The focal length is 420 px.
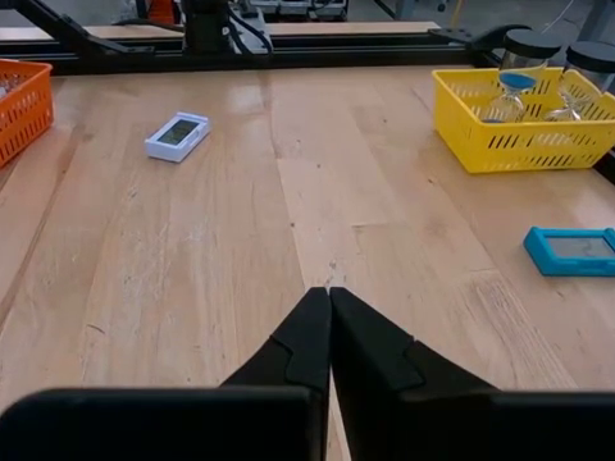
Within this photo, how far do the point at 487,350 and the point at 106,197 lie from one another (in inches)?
11.86

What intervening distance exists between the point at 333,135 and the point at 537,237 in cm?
21.1

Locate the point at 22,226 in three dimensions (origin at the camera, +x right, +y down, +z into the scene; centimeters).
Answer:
(-21.7, -0.3, 30.4)

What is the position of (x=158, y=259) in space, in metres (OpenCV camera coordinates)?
(-0.106, 0.020, 0.289)

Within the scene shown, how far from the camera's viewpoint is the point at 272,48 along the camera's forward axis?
54.6 centimetres

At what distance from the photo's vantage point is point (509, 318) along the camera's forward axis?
27.3 centimetres

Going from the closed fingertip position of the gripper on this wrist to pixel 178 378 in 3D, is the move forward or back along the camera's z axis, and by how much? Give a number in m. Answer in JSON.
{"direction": "forward", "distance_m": 0.117}

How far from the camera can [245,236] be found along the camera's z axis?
12.28 inches

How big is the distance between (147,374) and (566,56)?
407 millimetres

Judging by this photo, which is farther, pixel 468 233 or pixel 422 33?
pixel 422 33

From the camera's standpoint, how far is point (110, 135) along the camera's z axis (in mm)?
404

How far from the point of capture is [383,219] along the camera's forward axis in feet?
1.099

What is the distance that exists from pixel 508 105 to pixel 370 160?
0.142 meters

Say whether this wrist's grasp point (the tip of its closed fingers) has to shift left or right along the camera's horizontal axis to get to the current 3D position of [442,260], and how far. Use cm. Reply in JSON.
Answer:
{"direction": "right", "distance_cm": 9.2}

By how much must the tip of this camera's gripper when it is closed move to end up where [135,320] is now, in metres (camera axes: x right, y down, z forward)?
(-0.112, 0.037, 0.142)

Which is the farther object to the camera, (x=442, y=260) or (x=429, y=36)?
(x=429, y=36)

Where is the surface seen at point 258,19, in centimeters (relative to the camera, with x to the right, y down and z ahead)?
(-7.1, -29.9, 58.6)

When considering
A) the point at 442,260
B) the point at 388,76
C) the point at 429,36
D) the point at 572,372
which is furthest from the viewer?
the point at 429,36

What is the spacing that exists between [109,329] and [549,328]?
0.898 feet

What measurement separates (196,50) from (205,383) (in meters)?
0.435

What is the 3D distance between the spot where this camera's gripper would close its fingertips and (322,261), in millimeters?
189

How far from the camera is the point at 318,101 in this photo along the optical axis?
480 millimetres

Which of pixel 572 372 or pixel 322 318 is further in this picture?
pixel 572 372

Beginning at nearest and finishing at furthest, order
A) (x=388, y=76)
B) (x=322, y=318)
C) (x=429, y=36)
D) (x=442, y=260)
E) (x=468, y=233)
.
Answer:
(x=322, y=318) → (x=442, y=260) → (x=468, y=233) → (x=388, y=76) → (x=429, y=36)

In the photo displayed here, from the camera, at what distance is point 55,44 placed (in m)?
0.509

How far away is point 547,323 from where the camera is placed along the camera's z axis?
0.890 feet

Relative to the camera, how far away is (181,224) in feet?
1.039
